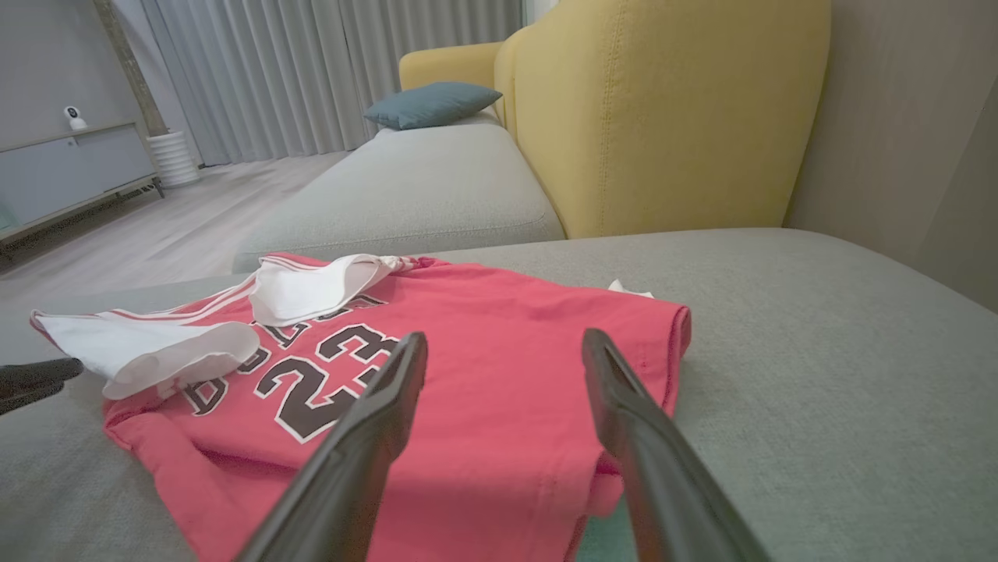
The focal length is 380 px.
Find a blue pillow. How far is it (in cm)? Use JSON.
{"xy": [431, 106], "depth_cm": 152.3}
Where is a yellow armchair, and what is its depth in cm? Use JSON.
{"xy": [656, 106], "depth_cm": 46.2}
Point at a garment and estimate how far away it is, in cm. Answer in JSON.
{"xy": [500, 477], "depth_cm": 15.1}
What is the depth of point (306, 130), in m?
3.361
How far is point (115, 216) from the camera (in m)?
2.275
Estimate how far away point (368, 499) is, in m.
0.071
